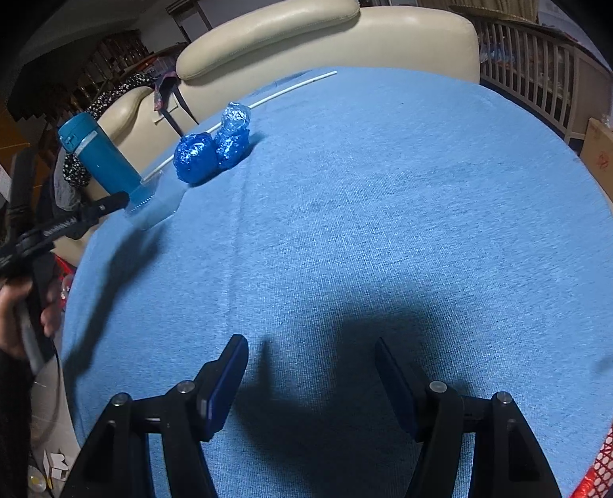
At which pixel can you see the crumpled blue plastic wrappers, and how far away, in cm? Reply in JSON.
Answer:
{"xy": [212, 147], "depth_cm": 27.6}

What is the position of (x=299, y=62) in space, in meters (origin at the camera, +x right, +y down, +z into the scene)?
(-0.018, -0.489, 0.502)

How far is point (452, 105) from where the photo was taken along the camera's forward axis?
0.248m

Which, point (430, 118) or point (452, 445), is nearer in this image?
point (452, 445)

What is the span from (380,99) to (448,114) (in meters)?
0.108

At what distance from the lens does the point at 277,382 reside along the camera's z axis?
117 mm

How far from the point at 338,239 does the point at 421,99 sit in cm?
28.2

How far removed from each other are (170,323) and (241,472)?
0.414ft

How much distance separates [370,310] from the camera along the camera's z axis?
12.6cm

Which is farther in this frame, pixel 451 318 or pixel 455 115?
pixel 455 115

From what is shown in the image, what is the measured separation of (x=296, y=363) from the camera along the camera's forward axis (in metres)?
0.121

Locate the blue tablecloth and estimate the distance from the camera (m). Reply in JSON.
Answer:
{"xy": [384, 216], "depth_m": 0.161}

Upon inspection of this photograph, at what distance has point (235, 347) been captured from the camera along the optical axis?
0.319 ft

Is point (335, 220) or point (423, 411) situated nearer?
point (423, 411)

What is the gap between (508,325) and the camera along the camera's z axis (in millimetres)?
90

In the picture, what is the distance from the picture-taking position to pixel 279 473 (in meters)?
0.084

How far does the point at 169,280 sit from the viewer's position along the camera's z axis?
202mm

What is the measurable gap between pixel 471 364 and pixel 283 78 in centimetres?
68.8

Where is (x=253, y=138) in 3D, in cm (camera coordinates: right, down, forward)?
(-7.9, -16.5, 33.2)
